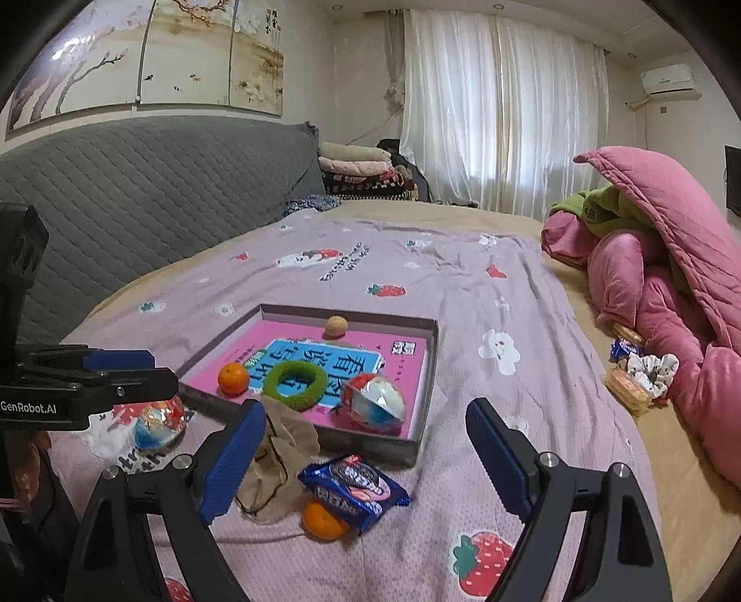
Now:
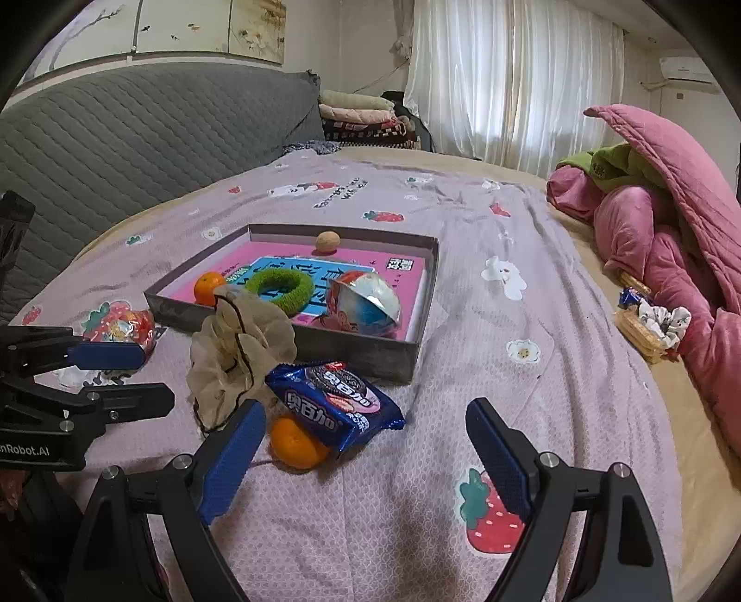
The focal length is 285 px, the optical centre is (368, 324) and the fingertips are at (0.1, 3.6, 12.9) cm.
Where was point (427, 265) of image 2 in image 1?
[428, 348]
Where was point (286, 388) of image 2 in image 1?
[315, 483]
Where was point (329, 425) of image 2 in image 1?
[351, 511]
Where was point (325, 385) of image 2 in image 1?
[346, 480]
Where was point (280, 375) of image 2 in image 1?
[310, 472]
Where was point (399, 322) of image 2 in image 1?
[403, 418]
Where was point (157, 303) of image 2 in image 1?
[183, 387]
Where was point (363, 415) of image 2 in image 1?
[377, 503]
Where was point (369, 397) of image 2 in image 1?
[381, 485]
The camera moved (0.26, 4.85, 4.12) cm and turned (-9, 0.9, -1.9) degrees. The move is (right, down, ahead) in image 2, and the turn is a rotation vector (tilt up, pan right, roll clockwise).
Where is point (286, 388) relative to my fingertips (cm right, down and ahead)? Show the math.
In image 1: (315, 483)
Lens distortion: too large to triangulate
Estimated depth: about 15.6 cm
Right of the camera: about -4.7 cm
Down from the camera: about 3.7 cm
From the fingertips = (right, down, depth) - fingertips = (-4.7, 3.7, 15.6) - (0.1, 3.6, 12.9) = (-4.8, 0.1, 2.7) cm
Would closing now pinch that exact spot? no
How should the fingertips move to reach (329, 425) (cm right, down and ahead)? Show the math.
In image 1: (351, 511)
Lens distortion: too large to triangulate
Estimated depth: about 14.4 cm
Right of the camera: about -2.1 cm
Down from the camera: about 5.4 cm
From the fingertips = (right, down, depth) - fingertips = (-2.1, 5.4, 14.4) - (0.1, 3.6, 12.9) = (-2.2, 1.8, 1.5) cm
Would closing now pinch that exact spot? no
